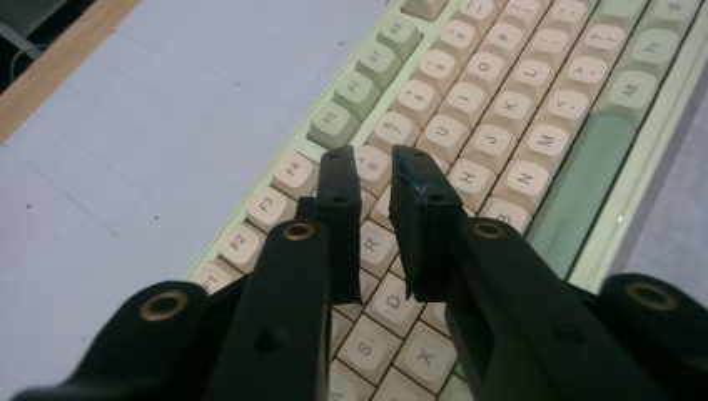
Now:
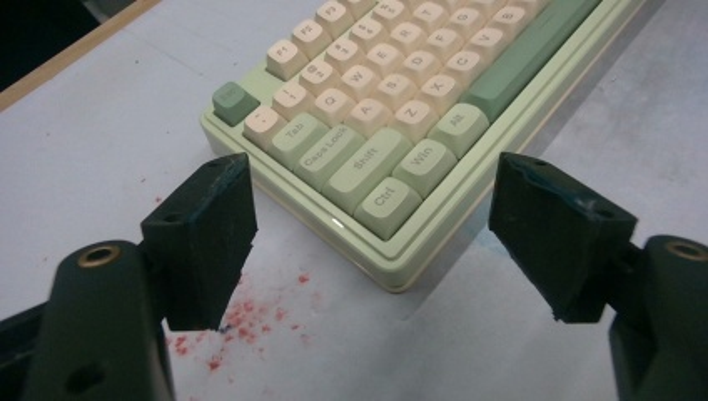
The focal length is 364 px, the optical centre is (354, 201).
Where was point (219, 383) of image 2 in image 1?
out of view
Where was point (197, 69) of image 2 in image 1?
[109, 224]
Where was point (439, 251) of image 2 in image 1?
out of view
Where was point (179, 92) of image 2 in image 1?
[90, 266]
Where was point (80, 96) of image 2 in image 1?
out of view
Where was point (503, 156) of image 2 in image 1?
on the gripper
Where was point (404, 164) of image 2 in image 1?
out of view
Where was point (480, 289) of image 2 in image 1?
out of view
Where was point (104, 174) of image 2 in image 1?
out of view
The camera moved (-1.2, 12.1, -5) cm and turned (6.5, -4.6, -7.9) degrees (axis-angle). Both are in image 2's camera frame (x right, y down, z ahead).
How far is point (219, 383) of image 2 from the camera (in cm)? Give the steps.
In image 1: out of view, so can't triangulate
Depth by eye ≈ 14.5 cm
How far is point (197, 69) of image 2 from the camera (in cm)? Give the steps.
In image 1: (109, 224)
Lens distortion: small
With the camera's turn undone = (109, 224) rotated by (-6.5, 4.6, 7.9) degrees = (144, 233)
Disparity in y = 233 − 69 = 164 px
Pixels from centre = 233 − 201 = 32 px
Depth = (focal length × move down − pixels from centre × move ahead) / disparity = (364 × 12.1 − 32 × (-5)) / 164 = (4404.4 − (-160)) / 164 = 4564.4 / 164 = 27.8 cm
